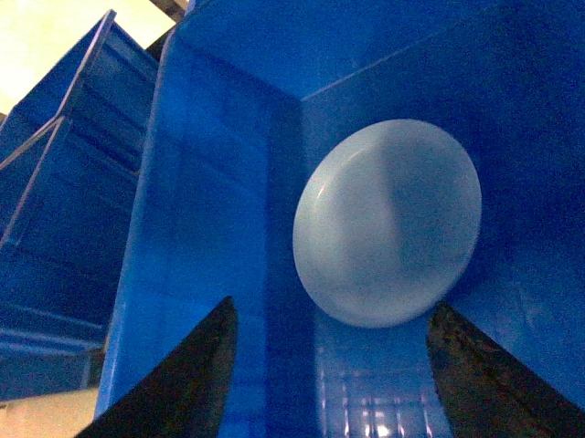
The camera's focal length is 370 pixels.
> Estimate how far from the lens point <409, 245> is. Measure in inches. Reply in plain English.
The depth of point <409, 245> is 12.7 in.
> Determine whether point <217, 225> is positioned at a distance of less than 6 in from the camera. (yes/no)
no
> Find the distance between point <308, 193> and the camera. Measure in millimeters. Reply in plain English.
The range from the camera to point <308, 193> is 386 mm.
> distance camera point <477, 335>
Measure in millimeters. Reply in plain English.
The z-distance from the camera to point <477, 335> is 83 mm.
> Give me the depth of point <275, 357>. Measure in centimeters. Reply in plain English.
Looking through the camera, point <275, 357> is about 35.4 cm away.
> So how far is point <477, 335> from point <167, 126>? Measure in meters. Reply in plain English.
Measured point to point, point <477, 335> and point <167, 126> are 0.317 m apart.
